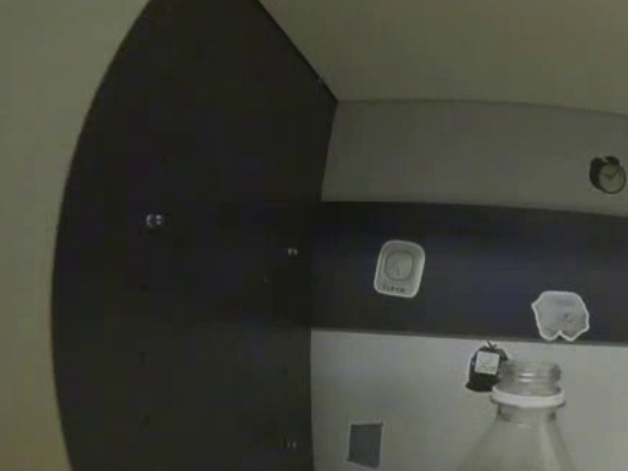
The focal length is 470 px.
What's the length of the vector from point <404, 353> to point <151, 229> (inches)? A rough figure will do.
9 inches.
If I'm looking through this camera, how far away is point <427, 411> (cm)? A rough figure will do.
32 centimetres.
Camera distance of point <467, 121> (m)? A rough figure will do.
0.37 metres.
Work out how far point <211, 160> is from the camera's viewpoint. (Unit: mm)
243 millimetres.
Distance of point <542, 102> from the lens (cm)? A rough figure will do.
36 centimetres.
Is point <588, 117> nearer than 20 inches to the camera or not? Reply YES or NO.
YES.
